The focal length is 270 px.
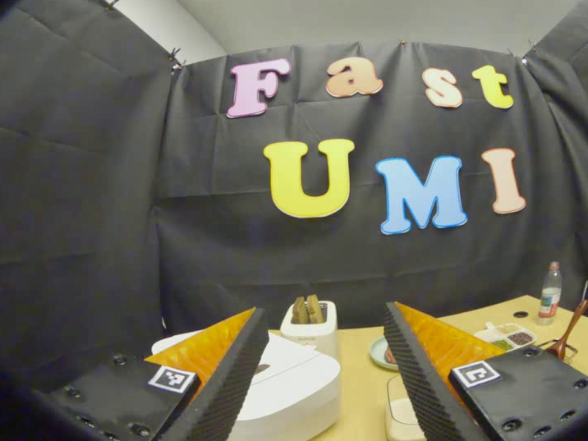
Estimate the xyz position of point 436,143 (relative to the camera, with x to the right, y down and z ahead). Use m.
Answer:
(0.582, -0.351, 0.917)

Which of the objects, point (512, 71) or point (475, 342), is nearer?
point (475, 342)

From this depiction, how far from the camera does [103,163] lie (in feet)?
2.716

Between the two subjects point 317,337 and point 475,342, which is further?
point 317,337

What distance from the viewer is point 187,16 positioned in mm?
1835

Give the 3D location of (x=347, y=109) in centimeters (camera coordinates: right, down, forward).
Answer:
(22.2, -53.0, 100.0)

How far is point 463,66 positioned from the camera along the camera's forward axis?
88.7 centimetres

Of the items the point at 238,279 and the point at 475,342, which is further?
the point at 238,279

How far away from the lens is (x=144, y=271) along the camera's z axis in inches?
40.26

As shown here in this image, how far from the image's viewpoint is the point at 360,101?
98.9 cm

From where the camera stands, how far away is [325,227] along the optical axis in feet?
3.273

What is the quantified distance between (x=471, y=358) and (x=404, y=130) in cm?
106.4

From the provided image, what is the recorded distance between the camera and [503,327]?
0.602 metres

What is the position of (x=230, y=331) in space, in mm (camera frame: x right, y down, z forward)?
(-35, 68, 127)

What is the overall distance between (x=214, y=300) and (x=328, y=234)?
58.7 centimetres

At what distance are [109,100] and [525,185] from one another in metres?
1.885

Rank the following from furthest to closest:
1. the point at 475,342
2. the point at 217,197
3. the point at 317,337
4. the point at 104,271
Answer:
1. the point at 217,197
2. the point at 104,271
3. the point at 317,337
4. the point at 475,342

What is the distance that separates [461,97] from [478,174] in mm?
423

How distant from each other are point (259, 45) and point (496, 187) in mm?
3157

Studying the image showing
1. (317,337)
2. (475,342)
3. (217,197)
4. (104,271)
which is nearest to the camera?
(475,342)

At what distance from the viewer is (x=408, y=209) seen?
949mm

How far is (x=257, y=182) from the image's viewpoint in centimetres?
105.1

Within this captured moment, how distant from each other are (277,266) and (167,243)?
0.519 m
